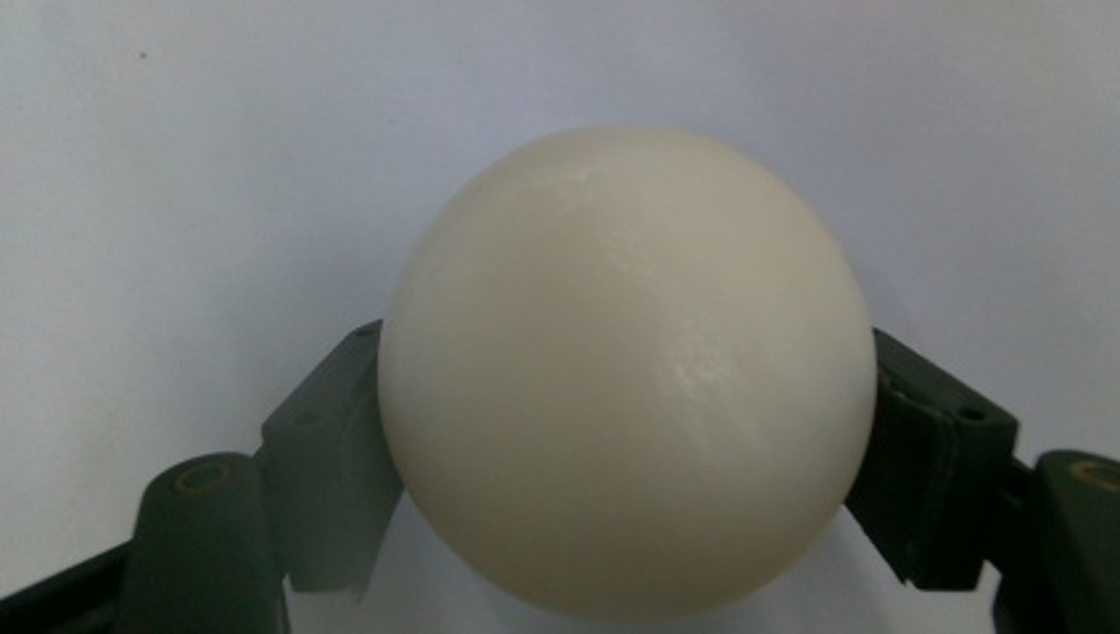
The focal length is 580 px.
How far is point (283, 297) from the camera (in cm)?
11.7
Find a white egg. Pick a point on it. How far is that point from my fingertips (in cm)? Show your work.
Where the fingertips would meet: pixel (604, 350), depth ≈ 11.2 cm
White egg: pixel (627, 381), depth ≈ 6.3 cm
Ahead = object depth - fingertip depth = 6.3 - 11.2 = -4.9 cm
Right of the fingertips ≈ -0.1 cm
Down from the fingertips ≈ 0.1 cm
Straight-line distance = √(ahead² + right² + down²) = √((-4.9)² + (-0.1)² + 0.1²) = 4.9 cm
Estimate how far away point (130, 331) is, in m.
0.118
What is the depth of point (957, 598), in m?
0.102
